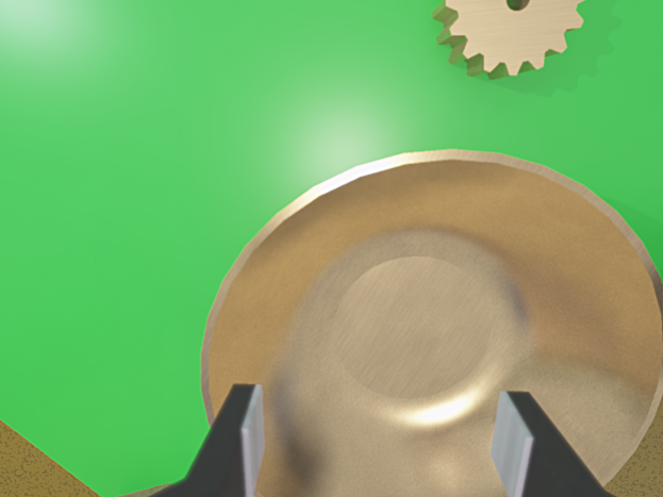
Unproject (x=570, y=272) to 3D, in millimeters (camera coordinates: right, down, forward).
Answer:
(97, 10, 173)

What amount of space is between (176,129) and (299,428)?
0.144 m

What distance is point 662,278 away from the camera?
0.656ft

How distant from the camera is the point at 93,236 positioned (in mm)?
192

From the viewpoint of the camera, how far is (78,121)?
178 millimetres

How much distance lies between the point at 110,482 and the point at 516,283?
0.236 meters

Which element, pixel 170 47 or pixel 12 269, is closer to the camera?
pixel 170 47

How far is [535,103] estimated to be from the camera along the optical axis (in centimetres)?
17.7

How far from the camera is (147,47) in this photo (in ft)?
0.557

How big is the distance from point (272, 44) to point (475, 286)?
5.33 inches

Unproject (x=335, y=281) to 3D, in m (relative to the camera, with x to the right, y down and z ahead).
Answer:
(0.002, 0.015, 0.194)

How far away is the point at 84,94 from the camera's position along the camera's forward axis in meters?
0.175

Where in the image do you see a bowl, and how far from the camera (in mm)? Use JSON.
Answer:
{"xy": [436, 329], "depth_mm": 202}

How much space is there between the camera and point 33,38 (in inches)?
6.63

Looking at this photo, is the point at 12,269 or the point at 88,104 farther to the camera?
the point at 12,269

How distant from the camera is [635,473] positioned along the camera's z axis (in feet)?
0.768

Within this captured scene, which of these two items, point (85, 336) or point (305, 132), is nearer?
point (305, 132)

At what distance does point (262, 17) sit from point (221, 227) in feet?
0.285

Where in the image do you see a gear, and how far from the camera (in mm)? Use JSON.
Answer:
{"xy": [506, 30], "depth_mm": 150}
